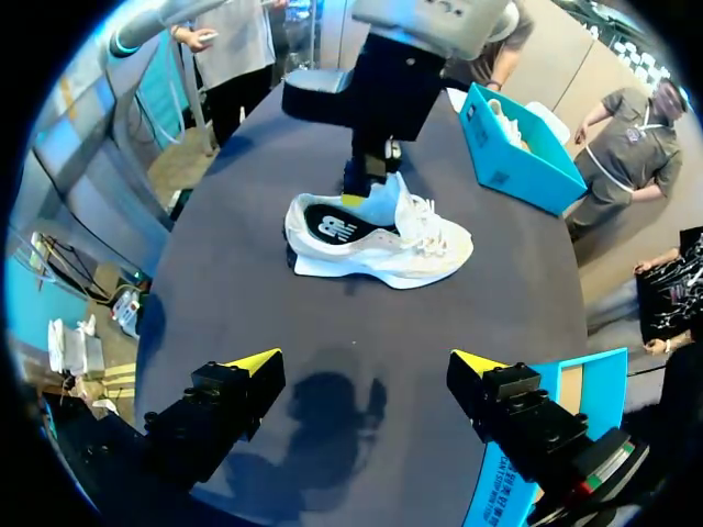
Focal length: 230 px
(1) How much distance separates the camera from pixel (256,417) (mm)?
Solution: About 69 millimetres.
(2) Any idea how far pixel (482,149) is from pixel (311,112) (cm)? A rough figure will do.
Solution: It's about 49 centimetres.
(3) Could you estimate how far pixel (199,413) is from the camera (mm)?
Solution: Looks like 45 millimetres.
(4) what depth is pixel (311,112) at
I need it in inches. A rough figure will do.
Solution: Approximately 5 inches.
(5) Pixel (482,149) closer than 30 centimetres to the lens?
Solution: No.
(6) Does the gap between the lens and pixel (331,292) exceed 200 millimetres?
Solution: Yes.
